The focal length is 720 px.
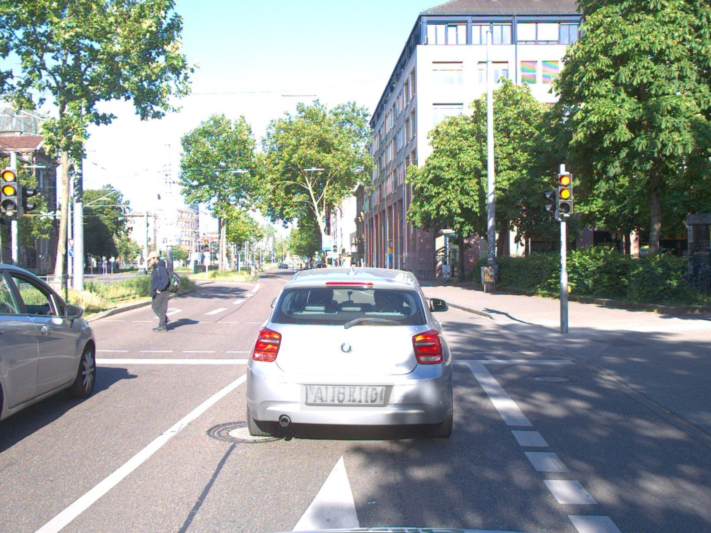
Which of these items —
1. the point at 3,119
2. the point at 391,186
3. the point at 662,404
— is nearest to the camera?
the point at 662,404

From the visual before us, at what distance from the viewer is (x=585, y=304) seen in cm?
2287

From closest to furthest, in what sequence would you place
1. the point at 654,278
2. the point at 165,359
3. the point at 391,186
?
the point at 165,359
the point at 654,278
the point at 391,186

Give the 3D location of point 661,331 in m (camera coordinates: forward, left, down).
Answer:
(14.89, -6.40, 1.28)

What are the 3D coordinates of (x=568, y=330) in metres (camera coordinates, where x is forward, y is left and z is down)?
(15.45, -4.62, 1.32)

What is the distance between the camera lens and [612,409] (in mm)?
7378

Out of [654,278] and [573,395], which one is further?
[654,278]

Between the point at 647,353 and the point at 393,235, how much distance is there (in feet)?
210

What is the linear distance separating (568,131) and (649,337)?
39.5 ft

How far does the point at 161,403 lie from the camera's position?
7532mm

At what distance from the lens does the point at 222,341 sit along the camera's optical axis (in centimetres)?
1357

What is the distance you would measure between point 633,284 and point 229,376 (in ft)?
48.8

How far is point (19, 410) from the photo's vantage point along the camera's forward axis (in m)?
6.10

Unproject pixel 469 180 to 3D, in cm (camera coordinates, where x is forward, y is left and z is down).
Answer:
(3620, -579, -416)

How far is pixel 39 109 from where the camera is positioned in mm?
20070

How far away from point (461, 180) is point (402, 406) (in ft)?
104

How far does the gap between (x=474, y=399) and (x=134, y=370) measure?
4793mm

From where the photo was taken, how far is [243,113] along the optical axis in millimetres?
62935

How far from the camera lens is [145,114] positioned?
19.5m

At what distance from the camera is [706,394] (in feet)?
26.5

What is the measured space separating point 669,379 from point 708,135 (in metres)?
13.1

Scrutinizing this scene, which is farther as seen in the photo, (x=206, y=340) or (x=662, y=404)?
(x=206, y=340)

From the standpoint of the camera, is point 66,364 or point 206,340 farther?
point 206,340
